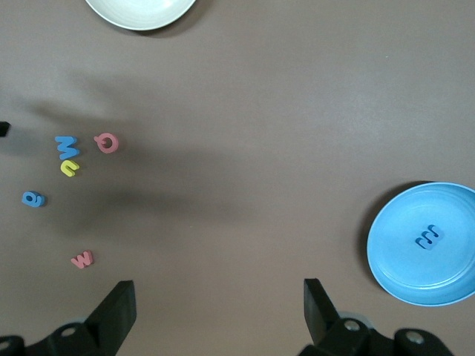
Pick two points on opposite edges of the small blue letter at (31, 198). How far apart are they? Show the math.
Real span: about 3.8 cm
Endpoints: (23, 194), (43, 204)
Apparent span = sqrt((43 - 23)^2 + (204 - 194)^2) = 22 px
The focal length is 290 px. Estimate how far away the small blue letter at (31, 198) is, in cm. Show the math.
Distance from the camera = focal length * real span / apparent span = 290 * 3.8 / 22 = 50.1 cm
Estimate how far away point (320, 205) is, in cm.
45.6
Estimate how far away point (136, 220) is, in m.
0.48
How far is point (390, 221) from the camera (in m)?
0.44
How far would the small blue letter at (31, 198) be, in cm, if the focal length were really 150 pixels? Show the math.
Distance from the camera = focal length * real span / apparent span = 150 * 3.8 / 22 = 25.9 cm
